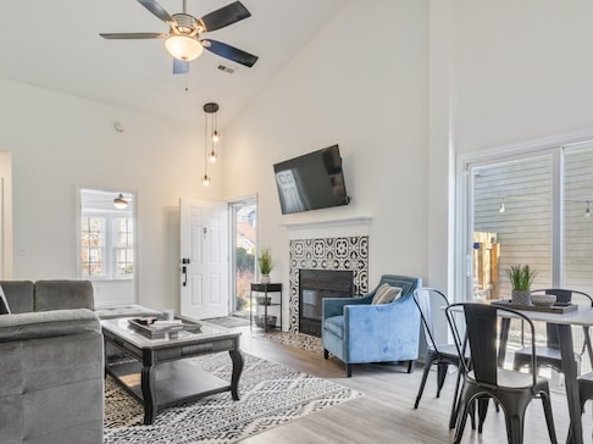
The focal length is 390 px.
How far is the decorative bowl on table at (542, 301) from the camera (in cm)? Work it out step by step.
Edges: (531, 299), (556, 300)
Physical size ≈ 15.6 cm
Size in pixels = √((556 − 531)² + (300 − 299)²) = 25 px
Depth = focal length × physical size ÷ size in pixels = 390 × 15.6 ÷ 25 = 243.4 cm
